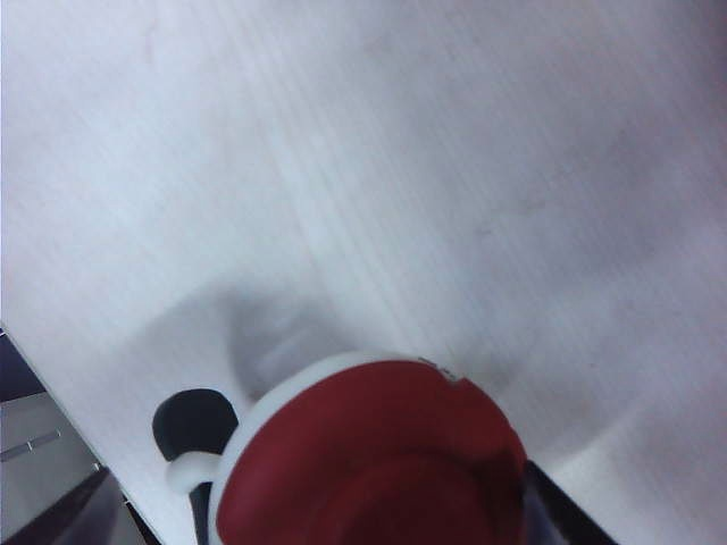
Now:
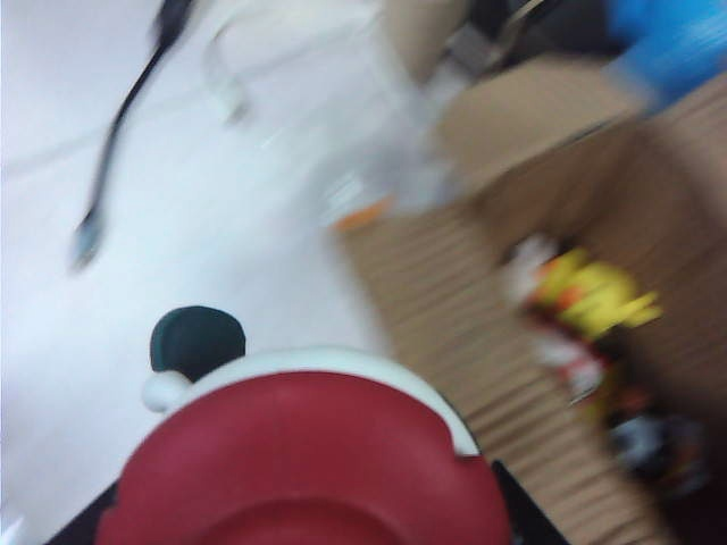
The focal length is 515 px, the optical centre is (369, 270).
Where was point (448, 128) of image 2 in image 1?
out of view
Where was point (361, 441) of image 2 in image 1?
moved
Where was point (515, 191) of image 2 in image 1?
out of view
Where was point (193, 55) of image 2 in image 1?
out of view
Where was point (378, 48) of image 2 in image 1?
out of view
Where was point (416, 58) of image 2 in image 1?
out of view
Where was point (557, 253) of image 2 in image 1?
out of view
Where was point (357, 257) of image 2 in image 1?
out of view
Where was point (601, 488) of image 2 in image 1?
out of view
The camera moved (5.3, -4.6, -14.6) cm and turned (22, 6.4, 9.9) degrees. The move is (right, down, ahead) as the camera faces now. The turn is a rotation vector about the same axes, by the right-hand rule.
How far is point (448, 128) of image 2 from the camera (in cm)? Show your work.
In image 1: out of view, so can't triangulate
Depth by eye ≈ 24.0 cm
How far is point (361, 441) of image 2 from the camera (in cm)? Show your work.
In image 1: it moved, so can't triangulate
Depth by eye ≈ 7.4 cm
